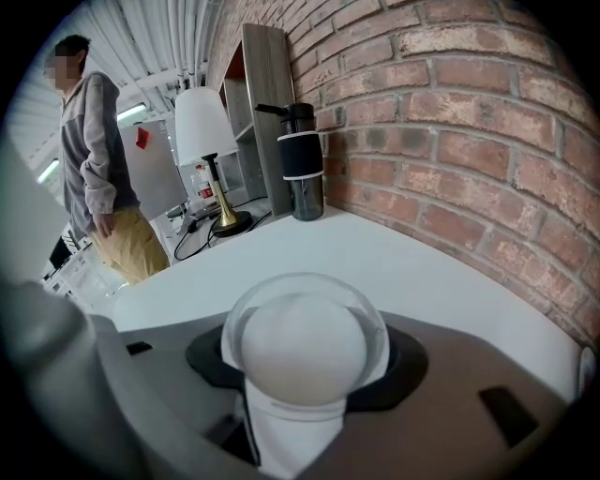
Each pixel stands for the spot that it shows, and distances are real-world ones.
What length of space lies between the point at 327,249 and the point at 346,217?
130 mm

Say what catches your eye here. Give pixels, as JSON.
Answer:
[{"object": "white cup", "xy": [302, 348]}]

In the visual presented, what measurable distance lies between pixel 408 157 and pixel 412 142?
0.03 metres

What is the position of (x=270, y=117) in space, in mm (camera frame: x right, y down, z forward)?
(-86, -320, 305)

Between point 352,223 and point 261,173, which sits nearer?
point 352,223

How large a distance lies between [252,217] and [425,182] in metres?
0.46

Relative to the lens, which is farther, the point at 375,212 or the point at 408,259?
the point at 375,212

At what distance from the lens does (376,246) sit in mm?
234

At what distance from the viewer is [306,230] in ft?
1.01

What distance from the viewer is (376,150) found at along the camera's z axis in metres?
0.23

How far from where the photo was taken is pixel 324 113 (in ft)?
0.91

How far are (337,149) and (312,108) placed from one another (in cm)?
11.1

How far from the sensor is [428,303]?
132mm

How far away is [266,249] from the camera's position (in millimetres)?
264

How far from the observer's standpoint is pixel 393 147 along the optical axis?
19.9cm

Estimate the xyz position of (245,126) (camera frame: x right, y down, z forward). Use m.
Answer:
(-0.237, -0.460, 0.470)

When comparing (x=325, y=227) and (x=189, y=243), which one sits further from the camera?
(x=189, y=243)

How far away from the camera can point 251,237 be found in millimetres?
308
